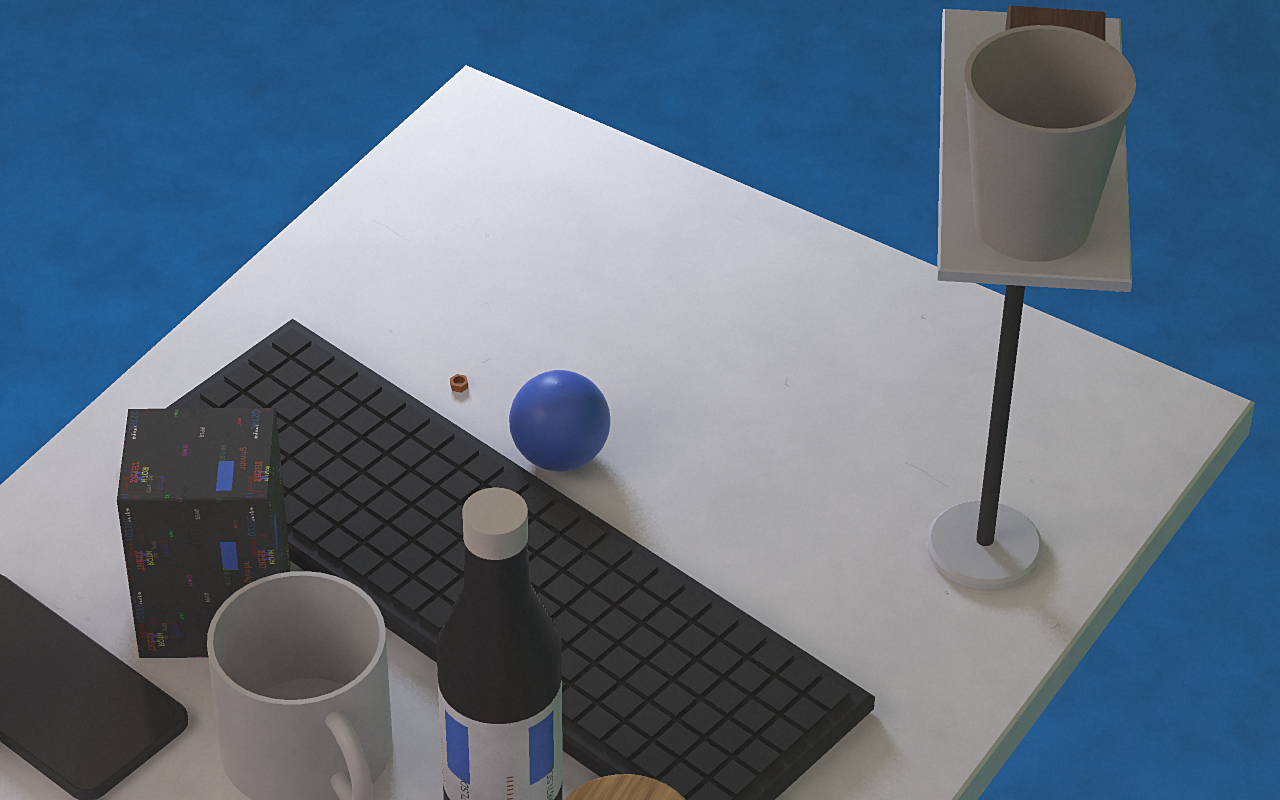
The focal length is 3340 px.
[INFO] depth to the mug at (300, 660): 175 centimetres
[INFO] distance camera to the cup at (1037, 166): 152 centimetres
[INFO] point (304, 418) depth from viewpoint: 188 centimetres
[INFO] Euclidean distance the keyboard at (605, 592) to the mug at (300, 660): 17 centimetres
[INFO] the nut at (459, 380) camera distance: 193 centimetres
[INFO] distance from camera to the keyboard at (605, 592): 179 centimetres
[INFO] depth at point (368, 434): 188 centimetres
[INFO] distance camera to point (1205, 572): 277 centimetres
